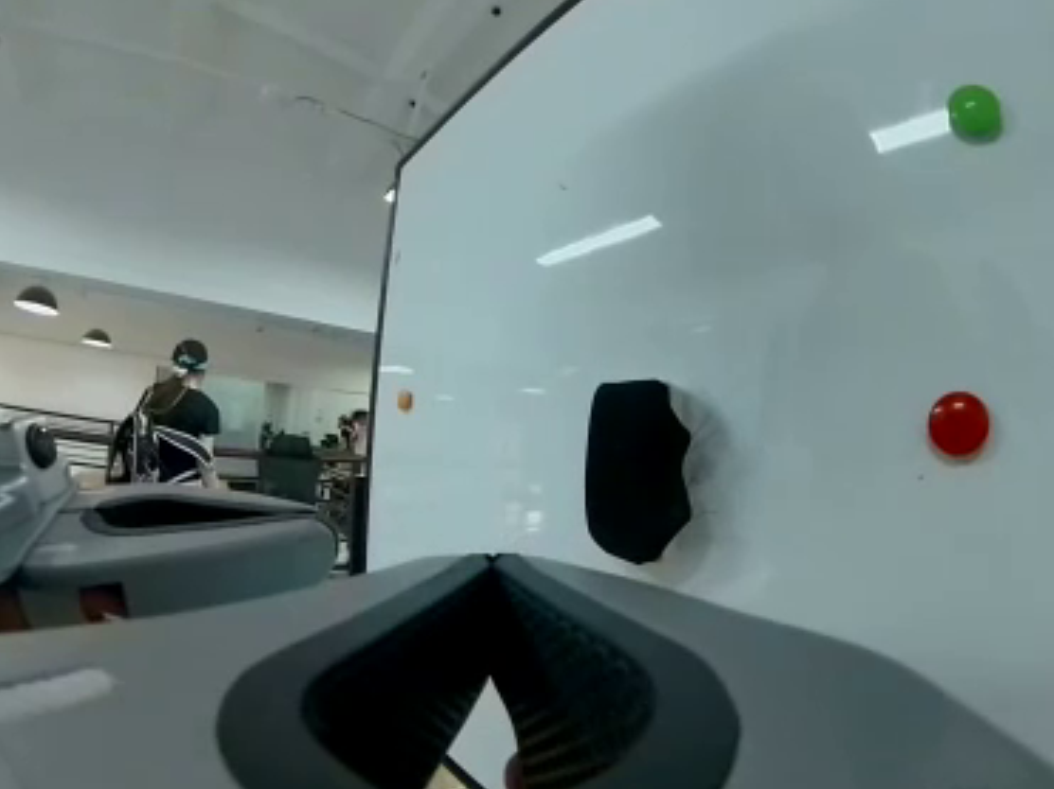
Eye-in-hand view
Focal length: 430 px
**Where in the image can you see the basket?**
I don't see the basket anywhere in the frame.

